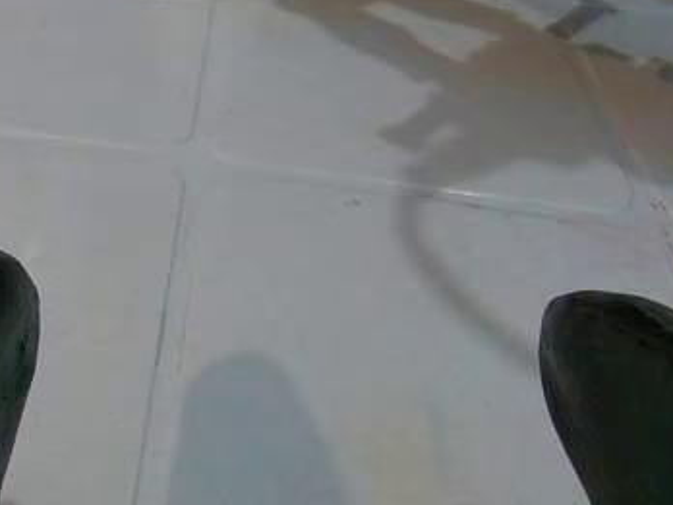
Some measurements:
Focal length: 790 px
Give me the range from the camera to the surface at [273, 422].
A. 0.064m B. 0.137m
B
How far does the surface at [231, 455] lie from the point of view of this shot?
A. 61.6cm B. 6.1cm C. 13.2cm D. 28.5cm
C
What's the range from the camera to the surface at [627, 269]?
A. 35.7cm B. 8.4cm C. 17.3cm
C
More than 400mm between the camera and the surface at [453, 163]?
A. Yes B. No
B
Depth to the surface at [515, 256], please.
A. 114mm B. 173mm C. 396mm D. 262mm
B
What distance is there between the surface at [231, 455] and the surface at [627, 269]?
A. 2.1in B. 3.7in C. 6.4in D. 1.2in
B
